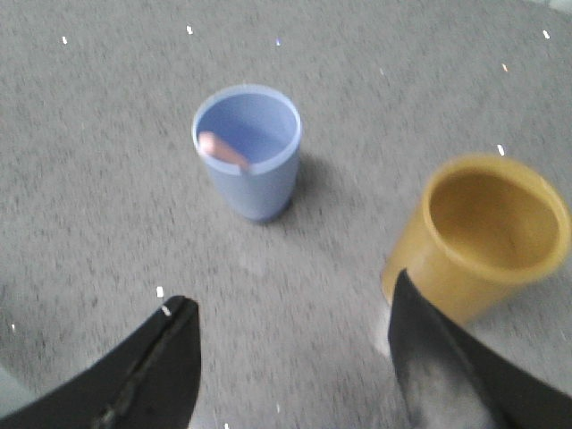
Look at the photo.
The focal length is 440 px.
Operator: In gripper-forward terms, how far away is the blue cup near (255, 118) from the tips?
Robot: Estimated 0.258 meters.
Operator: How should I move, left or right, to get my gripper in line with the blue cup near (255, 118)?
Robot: Left for the blue cup near (255, 118).
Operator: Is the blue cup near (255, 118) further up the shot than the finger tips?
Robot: Yes.
